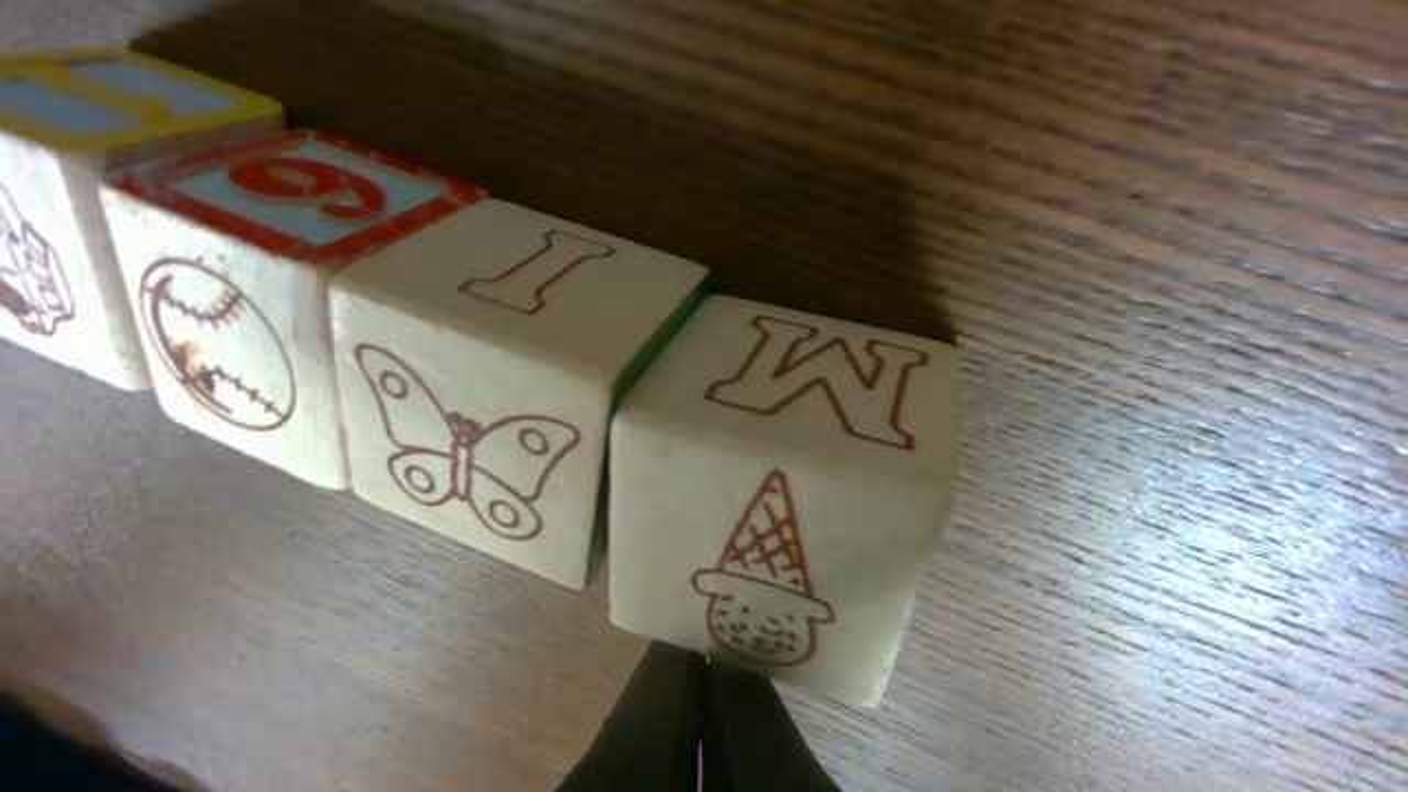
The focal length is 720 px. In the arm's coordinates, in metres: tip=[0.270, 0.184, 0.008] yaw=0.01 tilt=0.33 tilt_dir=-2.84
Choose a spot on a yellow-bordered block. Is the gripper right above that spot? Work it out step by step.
Yellow-bordered block: pixel (104, 108)
Where the gripper would land: (735, 560)
Gap right in the image: about -0.069 m
Gap up in the image: about 0.066 m
Image right, in the arm's axes = (cos(yaw), sin(yaw)) = (cos(0.01), sin(0.01)) = (1.000, 0.010)
Image up, in the arm's axes = (-sin(yaw), cos(yaw)) = (-0.010, 1.000)
Move = gap right * image right + gap up * image up = -0.069 * (1.000, 0.010) + 0.066 * (-0.010, 1.000) = (-0.070, 0.065) m
Target = tip + move = (0.270, 0.184) + (-0.070, 0.065) = (0.200, 0.249) m
Distance to move = sqrt((-0.070)^2 + 0.065^2) = 0.096 m
Lined up (within 0.02 m)? 0.096 >= 0.02, so no
